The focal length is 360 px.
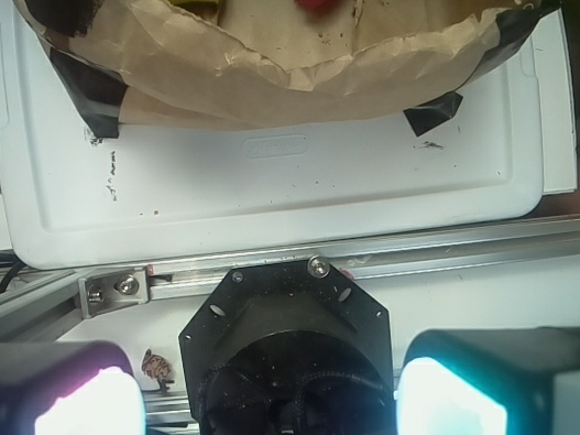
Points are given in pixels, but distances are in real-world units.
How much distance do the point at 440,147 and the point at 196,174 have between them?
0.164 m

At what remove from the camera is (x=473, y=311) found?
24.7 centimetres

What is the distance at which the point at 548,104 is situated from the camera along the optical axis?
254 mm

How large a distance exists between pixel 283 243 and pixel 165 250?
0.079m

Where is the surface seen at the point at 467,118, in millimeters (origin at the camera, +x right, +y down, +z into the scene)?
(119, -66, 251)

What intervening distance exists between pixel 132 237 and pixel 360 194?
155mm

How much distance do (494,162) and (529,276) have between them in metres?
0.082

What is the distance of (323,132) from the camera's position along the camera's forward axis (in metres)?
0.247

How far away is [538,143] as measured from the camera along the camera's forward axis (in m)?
0.251

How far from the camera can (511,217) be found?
24.9 centimetres

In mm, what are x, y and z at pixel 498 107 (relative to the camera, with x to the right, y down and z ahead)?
(140, -74, 251)

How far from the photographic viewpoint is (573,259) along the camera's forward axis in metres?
0.251

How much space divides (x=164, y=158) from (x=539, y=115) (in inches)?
10.16

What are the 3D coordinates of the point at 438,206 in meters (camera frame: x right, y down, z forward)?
(0.098, -0.007, 0.245)

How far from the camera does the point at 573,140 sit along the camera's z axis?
0.254m

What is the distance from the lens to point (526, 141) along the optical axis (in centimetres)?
25.1

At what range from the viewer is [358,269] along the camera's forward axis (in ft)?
0.806

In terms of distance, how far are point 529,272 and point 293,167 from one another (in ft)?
0.578
